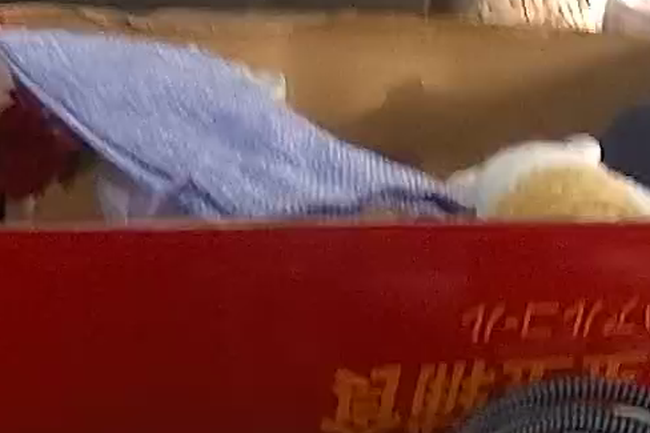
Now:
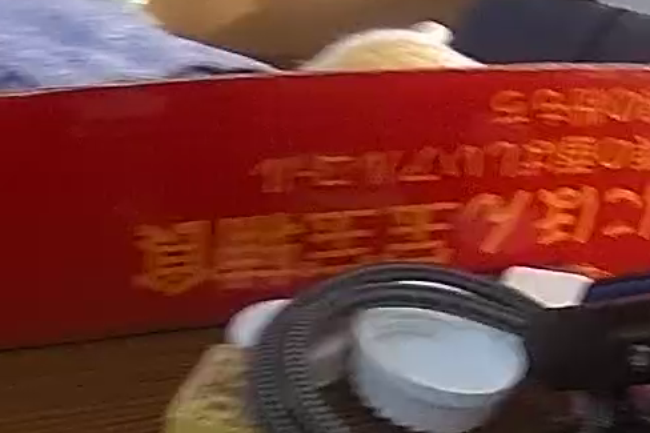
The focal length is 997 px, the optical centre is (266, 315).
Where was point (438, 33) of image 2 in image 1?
[592, 151]
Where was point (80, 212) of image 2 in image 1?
[272, 352]
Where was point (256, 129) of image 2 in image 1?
[467, 275]
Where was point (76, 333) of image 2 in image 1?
out of view
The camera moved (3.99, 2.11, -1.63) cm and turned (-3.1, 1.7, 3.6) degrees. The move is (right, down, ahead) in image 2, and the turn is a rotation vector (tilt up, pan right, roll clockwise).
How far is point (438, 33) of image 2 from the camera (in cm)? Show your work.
Same point in image 1: (592, 151)
Lens distortion: too large to triangulate
Depth ≈ 36.7 cm
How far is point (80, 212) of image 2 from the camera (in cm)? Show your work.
Same point in image 1: (272, 352)
Lens distortion: small
With the camera's turn undone = (272, 352) rotated by (3.1, -1.7, -3.6) degrees = (243, 299)
Parallax in x = 243 − 80 = 163 px
Pixels from centre = 243 − 266 = -23 px
Depth = (focal length × move right − pixels from centre × move ahead) / parallax = (997 × 3.99 − (-23) × (-1.63)) / 163 = (3978.03 − 37.49) / 163 = 3940.54 / 163 = 24.2 cm
